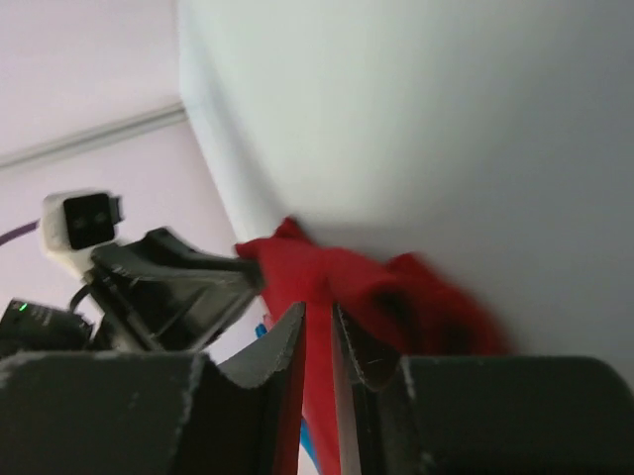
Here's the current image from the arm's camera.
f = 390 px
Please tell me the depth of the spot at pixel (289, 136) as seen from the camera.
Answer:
10.2 inches
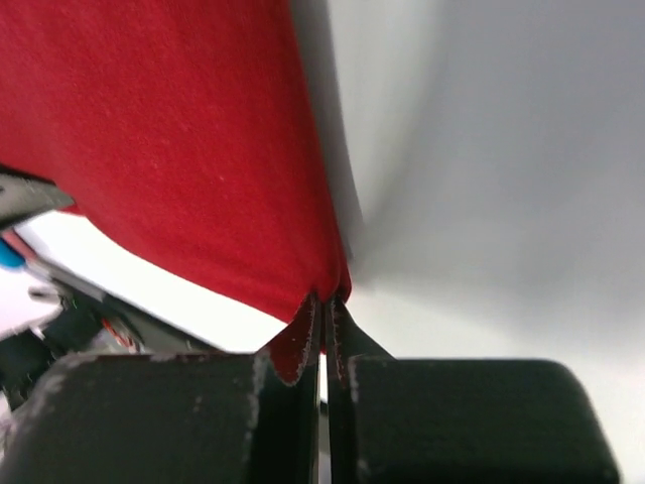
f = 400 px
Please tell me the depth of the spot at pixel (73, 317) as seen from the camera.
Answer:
21.2 inches
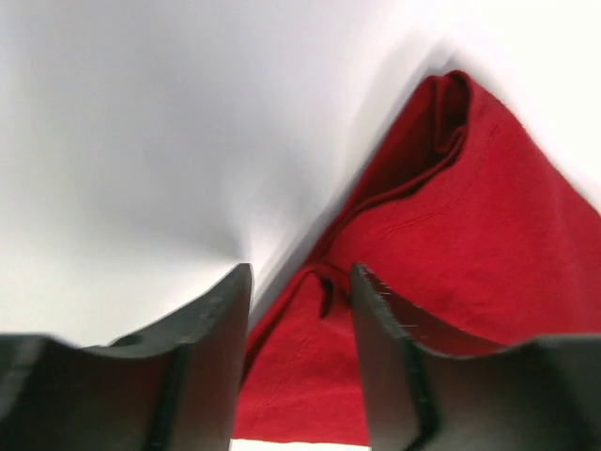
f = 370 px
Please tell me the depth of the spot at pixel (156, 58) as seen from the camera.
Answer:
4.4 inches
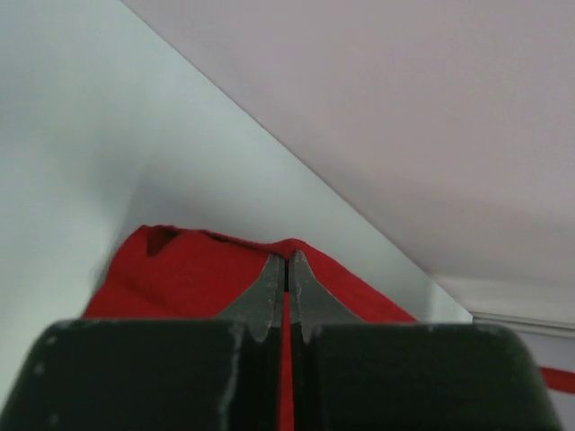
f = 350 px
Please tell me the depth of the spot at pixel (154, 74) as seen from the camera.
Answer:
11.1 inches
